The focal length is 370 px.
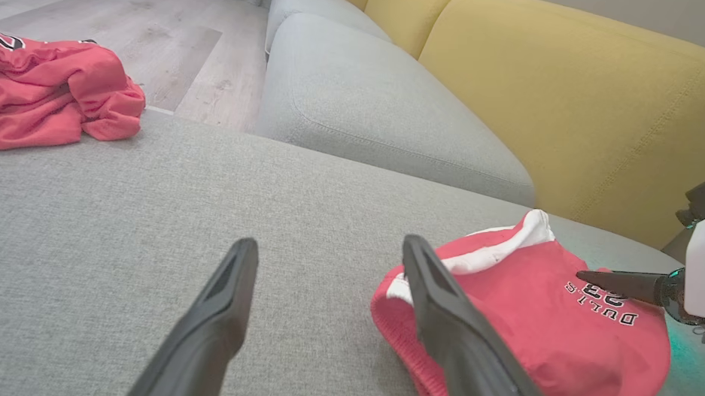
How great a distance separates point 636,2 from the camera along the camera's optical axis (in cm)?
111.5

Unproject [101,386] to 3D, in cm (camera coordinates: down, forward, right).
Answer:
(8.5, 15.2, -11.3)

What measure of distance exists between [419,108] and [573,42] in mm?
417

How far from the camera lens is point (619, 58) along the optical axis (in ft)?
2.519

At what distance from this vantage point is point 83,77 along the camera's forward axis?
28.4cm

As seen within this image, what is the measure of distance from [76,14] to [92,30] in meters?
0.201

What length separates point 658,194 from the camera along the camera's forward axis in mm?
741

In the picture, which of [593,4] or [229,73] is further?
[229,73]

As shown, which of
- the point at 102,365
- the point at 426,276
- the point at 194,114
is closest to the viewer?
the point at 426,276

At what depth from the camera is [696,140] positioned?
68.2cm

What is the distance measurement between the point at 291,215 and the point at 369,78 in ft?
2.049

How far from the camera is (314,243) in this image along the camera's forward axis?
279 millimetres

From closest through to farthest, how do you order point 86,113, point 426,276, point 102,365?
point 426,276 → point 102,365 → point 86,113

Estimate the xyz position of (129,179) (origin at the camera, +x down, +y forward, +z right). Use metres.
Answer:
(-0.014, 0.268, -0.169)

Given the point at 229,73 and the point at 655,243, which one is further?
the point at 229,73

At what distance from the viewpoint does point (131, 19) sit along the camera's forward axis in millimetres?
1781

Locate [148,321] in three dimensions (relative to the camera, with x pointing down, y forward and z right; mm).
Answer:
(65, 183, -107)

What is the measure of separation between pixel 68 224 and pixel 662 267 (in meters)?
0.729

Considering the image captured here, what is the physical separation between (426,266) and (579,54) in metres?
0.967

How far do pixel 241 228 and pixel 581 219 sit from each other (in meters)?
0.750

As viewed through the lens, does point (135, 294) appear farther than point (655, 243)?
No

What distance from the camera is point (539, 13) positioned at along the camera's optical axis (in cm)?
104.2

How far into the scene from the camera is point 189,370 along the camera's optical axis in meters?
0.061
